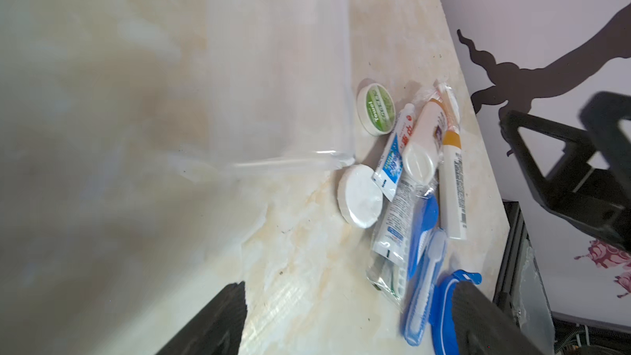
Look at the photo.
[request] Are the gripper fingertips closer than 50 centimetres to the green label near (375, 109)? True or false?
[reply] True.
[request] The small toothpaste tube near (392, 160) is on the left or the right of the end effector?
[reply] right
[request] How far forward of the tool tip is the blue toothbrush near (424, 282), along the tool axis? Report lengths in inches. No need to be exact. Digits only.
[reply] 4
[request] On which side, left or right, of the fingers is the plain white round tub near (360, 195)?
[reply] right
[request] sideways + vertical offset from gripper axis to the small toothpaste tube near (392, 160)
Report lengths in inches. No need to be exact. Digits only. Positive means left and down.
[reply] (-2, 1)
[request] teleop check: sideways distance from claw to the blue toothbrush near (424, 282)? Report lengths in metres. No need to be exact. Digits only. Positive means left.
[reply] -0.07
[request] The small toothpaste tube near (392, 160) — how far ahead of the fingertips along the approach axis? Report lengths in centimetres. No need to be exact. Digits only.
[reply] 14
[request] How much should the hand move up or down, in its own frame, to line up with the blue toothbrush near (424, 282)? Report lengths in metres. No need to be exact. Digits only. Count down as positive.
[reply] 0.13
